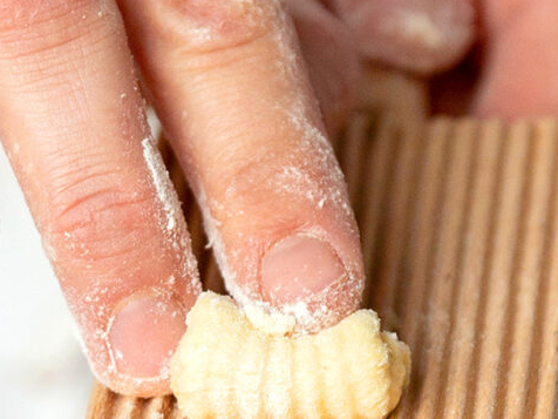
What's the camera depth reading for the raw gnocchi dough at 287,370?
=> 30.5 centimeters
